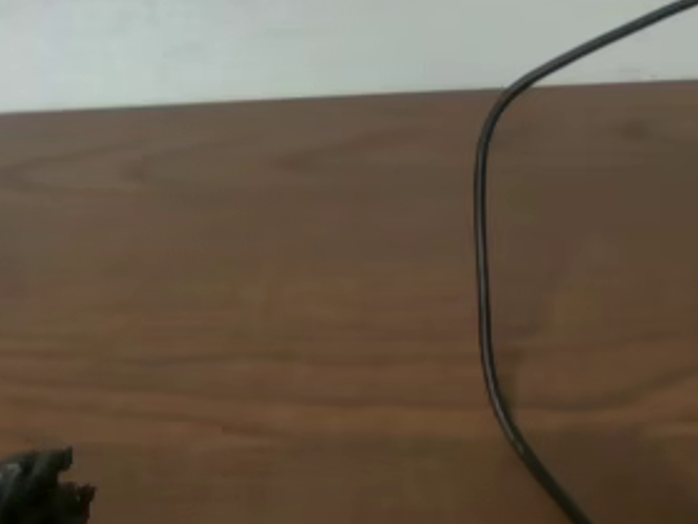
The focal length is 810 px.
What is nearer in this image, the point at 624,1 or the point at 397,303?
the point at 397,303

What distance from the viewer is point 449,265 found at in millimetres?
422

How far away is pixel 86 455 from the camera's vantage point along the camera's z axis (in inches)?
13.76

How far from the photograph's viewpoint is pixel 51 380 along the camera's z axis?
0.39 metres

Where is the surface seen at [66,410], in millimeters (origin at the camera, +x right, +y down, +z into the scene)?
(-121, 64, 373)

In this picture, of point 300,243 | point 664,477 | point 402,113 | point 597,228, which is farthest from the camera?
point 402,113

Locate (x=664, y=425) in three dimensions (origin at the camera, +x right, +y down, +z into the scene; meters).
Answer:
(0.125, 0.065, 0.311)

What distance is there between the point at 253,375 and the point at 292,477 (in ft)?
0.21

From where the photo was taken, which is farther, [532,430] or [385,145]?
[385,145]

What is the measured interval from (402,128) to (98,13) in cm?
24.0

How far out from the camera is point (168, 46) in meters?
0.62

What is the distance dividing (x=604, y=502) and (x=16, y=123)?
0.55 meters

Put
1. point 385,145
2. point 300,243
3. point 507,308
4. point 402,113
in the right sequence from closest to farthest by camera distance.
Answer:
point 507,308 < point 300,243 < point 385,145 < point 402,113

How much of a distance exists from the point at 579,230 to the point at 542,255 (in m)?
0.03

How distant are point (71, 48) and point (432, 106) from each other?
0.899 feet

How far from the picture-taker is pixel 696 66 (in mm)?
577

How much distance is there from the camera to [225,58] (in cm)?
61.9

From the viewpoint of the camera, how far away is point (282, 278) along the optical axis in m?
0.43

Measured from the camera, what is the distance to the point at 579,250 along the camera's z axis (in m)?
0.42

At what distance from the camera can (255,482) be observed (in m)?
0.32

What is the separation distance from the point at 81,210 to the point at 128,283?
9.9cm

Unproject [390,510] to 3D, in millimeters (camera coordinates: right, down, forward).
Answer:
(16, 91, 301)

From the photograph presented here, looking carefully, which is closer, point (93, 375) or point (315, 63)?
point (93, 375)
